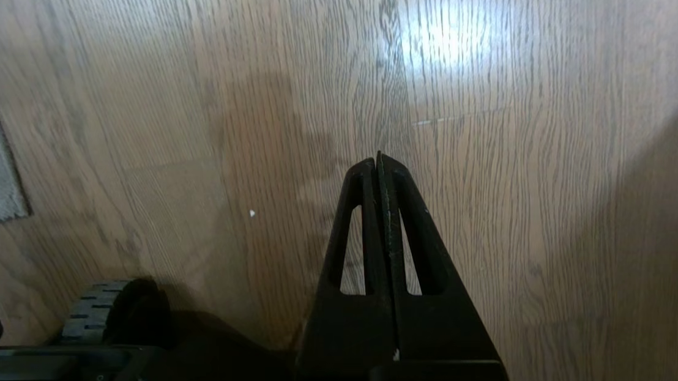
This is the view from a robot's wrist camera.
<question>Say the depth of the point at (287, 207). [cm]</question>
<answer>Close to 51.8 centimetres.</answer>
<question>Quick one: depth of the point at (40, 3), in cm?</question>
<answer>About 45.8 centimetres.</answer>
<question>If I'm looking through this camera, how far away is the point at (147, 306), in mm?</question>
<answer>It's about 519 millimetres away.</answer>
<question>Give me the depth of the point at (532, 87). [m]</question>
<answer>Its depth is about 0.464 metres.</answer>
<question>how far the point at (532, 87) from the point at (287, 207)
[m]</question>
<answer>Close to 0.338 metres.</answer>
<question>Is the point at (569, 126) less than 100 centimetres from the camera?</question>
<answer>Yep.</answer>
